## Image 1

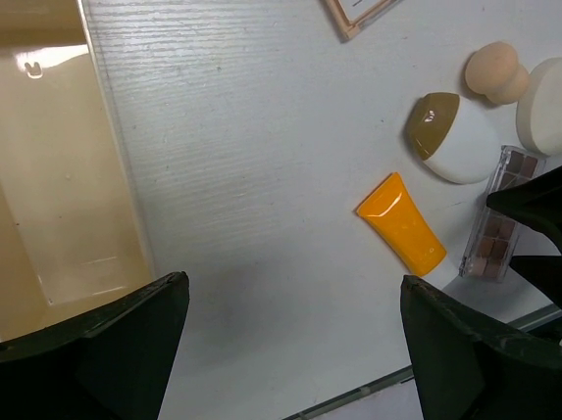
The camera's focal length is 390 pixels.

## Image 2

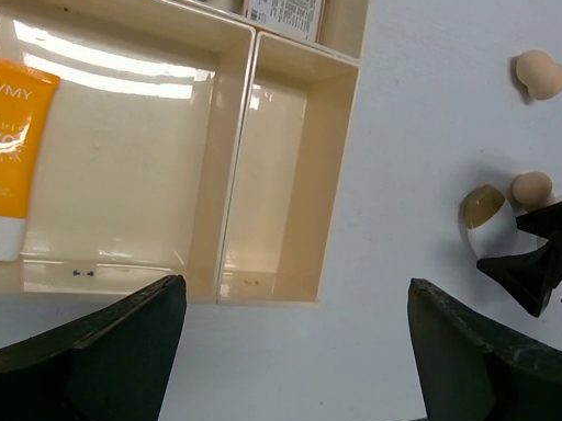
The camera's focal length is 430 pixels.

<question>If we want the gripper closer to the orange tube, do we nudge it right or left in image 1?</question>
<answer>Right.</answer>
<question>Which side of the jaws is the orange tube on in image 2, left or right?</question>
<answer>Left.</answer>
